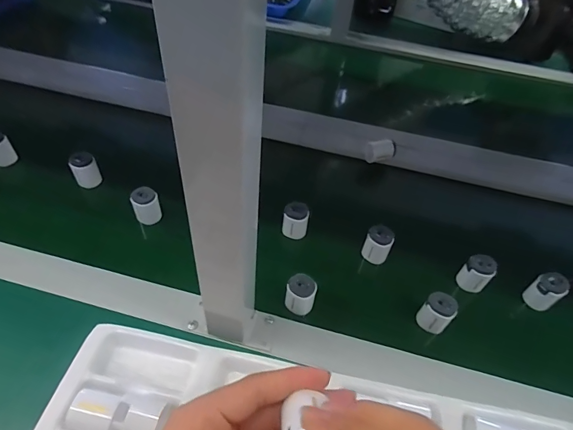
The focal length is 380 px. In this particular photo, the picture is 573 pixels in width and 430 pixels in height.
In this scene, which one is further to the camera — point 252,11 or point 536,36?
point 536,36

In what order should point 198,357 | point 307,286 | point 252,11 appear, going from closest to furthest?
point 252,11
point 198,357
point 307,286

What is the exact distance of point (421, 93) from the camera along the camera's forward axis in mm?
938

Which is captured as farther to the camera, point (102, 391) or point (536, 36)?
point (536, 36)

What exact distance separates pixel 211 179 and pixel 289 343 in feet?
1.07

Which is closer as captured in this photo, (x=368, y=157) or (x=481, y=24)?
(x=368, y=157)

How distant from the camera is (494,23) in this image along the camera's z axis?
0.79 metres

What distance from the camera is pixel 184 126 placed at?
0.19 meters

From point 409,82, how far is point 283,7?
35.2cm

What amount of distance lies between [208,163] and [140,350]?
0.736ft

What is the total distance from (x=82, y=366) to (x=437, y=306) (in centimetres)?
34.0

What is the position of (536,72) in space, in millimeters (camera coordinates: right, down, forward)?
(535, -304, 813)

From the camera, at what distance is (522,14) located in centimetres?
78.1

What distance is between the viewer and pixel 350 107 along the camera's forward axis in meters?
1.05

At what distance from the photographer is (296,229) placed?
475mm

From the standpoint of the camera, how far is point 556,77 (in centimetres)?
79.6

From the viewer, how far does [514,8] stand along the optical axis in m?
0.78

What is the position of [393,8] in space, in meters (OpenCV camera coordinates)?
(0.257, -0.494, 0.911)

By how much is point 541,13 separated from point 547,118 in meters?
0.34

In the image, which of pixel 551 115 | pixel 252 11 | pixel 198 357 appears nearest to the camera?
pixel 252 11

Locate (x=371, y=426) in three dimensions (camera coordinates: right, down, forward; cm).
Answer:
(3.9, 9.6, 17.4)

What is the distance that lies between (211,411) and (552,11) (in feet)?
3.17

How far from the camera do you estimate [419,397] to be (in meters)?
0.34
